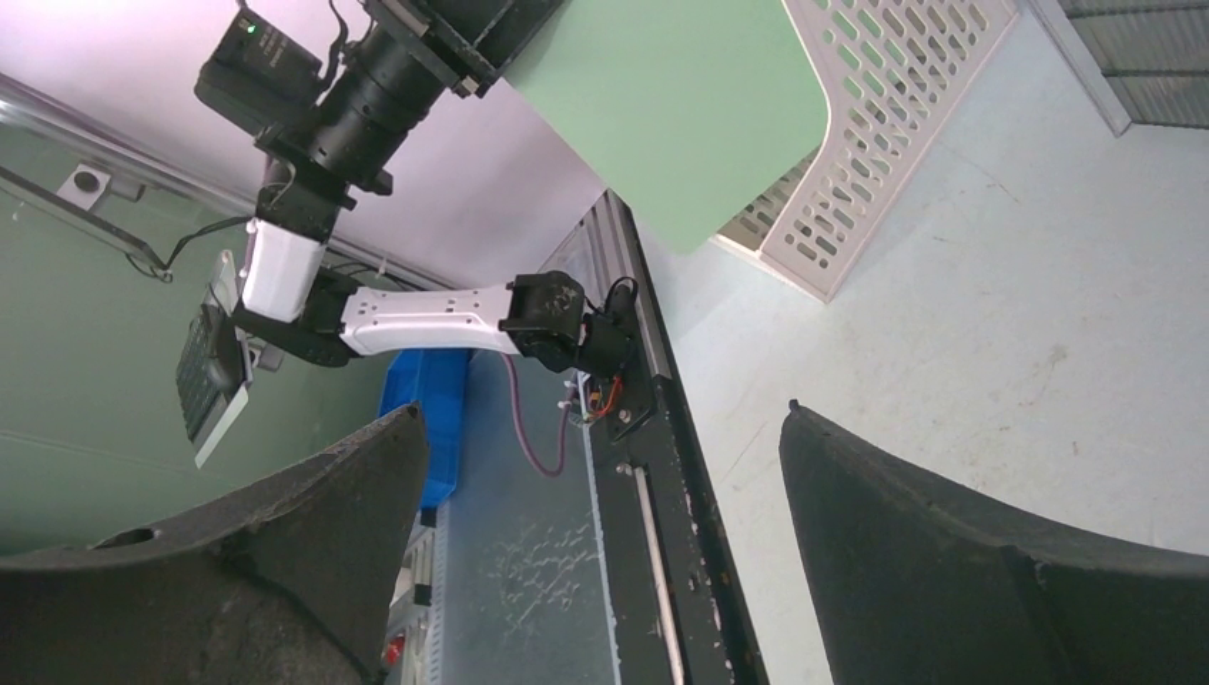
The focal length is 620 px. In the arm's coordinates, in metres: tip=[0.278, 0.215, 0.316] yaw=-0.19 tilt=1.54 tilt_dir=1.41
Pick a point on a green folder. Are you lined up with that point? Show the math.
Green folder: at (669, 84)
Going straight down, the gripper lands at: (1068, 605)
Offset right in the image ≈ -0.057 m
Offset up in the image ≈ 0.331 m
Image right, in the arm's axes = (cos(yaw), sin(yaw)) = (cos(-0.19), sin(-0.19)) = (0.982, -0.189)
Image up, in the arm's axes = (-sin(yaw), cos(yaw)) = (0.189, 0.982)
Move = offset right × image right + offset up × image up = -0.057 × (0.982, -0.189) + 0.331 × (0.189, 0.982) = (0.007, 0.336) m
Goal = tip + move = (0.278, 0.215) + (0.007, 0.336) = (0.285, 0.551) m
Length of the move = √(0.007² + 0.336²) = 0.336 m
Lined up (within 0.02 m)? 0.336 ≥ 0.02, so no
